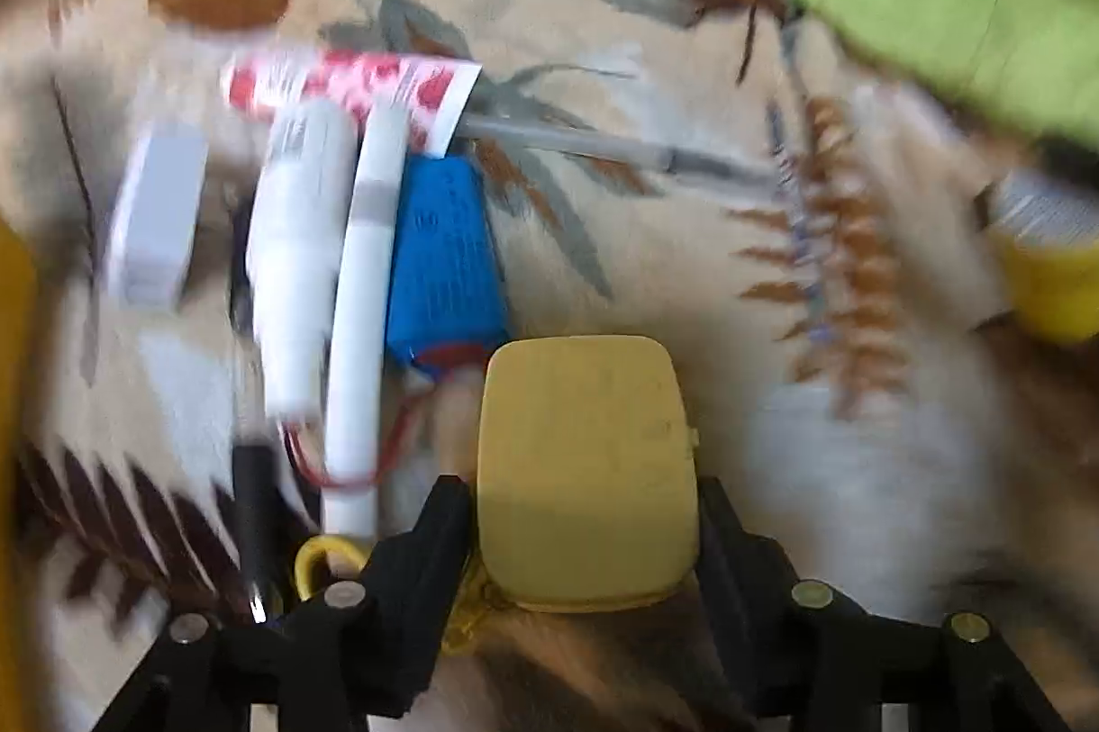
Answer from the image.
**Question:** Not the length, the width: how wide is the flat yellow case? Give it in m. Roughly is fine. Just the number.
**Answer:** 0.04

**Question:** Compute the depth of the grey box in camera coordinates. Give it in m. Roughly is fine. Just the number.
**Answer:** 0.11

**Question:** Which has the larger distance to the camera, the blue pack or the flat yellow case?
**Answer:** blue pack

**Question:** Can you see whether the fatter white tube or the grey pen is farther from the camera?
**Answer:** grey pen

